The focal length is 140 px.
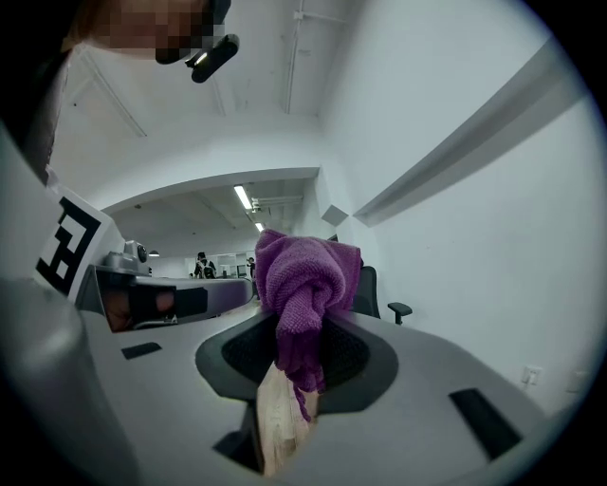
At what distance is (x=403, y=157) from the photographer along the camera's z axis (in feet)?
2.21

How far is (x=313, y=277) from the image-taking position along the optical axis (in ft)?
0.29

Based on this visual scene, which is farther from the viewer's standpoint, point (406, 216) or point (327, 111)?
point (327, 111)

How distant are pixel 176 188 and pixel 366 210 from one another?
7.184 ft

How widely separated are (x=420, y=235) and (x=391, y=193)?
382 mm

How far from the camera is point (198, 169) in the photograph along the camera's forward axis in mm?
1370

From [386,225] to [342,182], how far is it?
655mm

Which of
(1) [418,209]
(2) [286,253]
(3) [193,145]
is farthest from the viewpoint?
(3) [193,145]

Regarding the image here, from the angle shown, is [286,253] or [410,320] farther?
[410,320]

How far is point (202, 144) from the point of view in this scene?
144.1 centimetres

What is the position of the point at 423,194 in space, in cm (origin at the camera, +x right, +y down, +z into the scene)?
(79.0, -29.1, 73.4)

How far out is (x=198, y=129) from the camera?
1474 millimetres

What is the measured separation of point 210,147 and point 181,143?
53.8 centimetres

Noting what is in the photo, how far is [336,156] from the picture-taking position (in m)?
1.49

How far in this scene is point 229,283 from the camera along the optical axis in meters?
0.12

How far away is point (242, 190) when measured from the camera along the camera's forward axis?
2975 mm

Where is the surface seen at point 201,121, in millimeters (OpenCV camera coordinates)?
(-1478, -1740, 1497)
